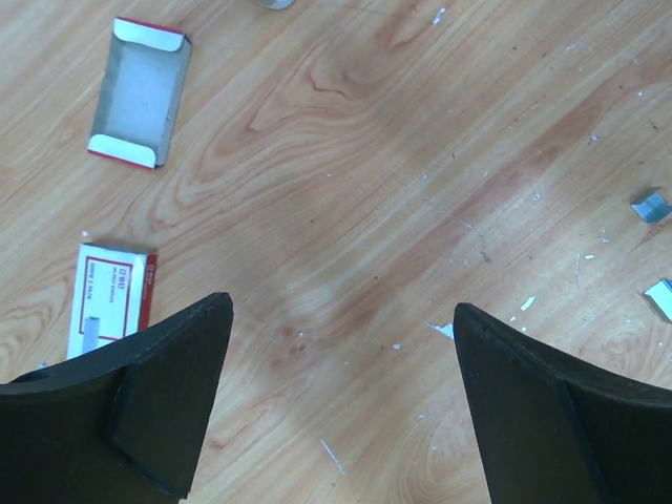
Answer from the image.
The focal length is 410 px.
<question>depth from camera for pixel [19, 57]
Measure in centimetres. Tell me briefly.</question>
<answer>22.6 centimetres from the camera.</answer>
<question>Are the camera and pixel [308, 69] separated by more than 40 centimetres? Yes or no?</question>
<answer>no</answer>
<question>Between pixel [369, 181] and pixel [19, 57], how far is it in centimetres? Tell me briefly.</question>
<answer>20.7 centimetres or so.</answer>
